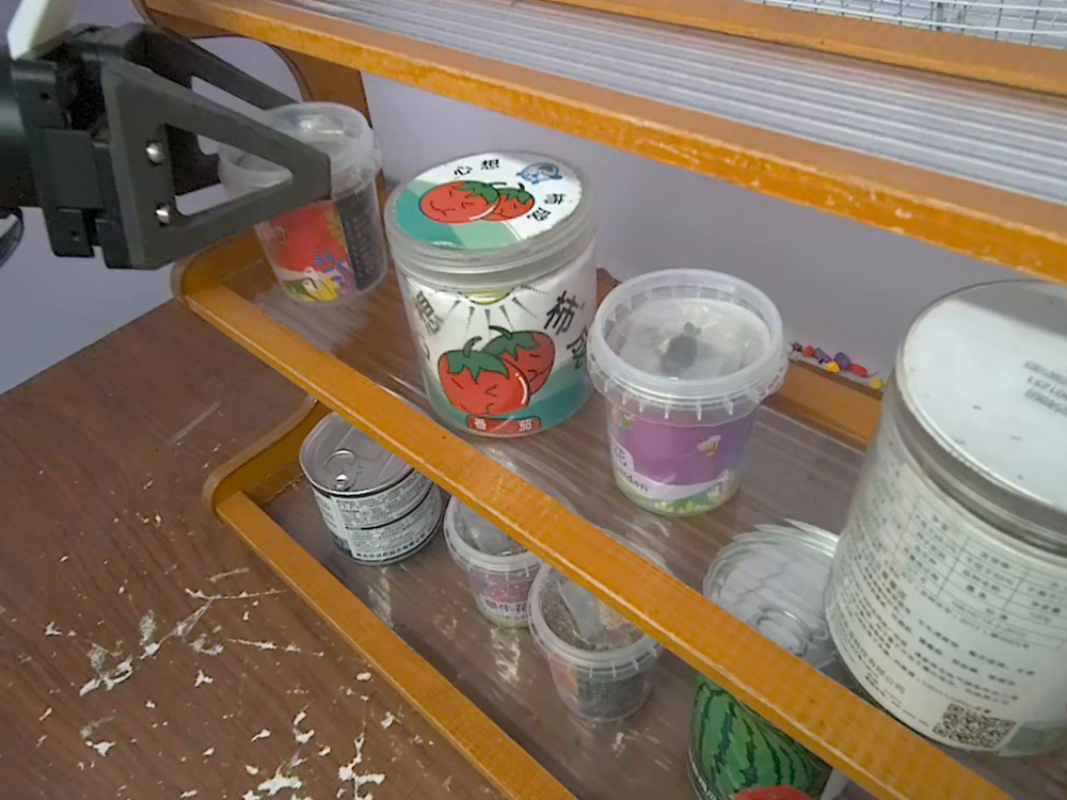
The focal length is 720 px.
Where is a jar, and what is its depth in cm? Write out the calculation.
Pixel: (493, 316)
Opposite edges: (404, 303), (594, 286)
Size in pixels = √((594 - 404)² + (303 - 286)²) = 191 px
Real size ≈ 7.4 cm
Distance = focal length · real size / size in pixels = 720 · 7.4 / 191 = 27.9 cm
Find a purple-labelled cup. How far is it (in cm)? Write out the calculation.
Pixel: (683, 429)
Opposite edges: (606, 408), (787, 367)
Size in pixels = √((787 - 606)² + (408 - 367)²) = 186 px
Real size ≈ 6.1 cm
Distance = focal length · real size / size in pixels = 720 · 6.1 / 186 = 23.6 cm
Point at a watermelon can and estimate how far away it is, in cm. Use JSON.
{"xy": [761, 768], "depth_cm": 27.9}
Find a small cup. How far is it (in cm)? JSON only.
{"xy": [493, 568], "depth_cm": 36.4}
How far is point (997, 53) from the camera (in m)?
0.21
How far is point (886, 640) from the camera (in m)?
0.21
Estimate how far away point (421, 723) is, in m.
0.39
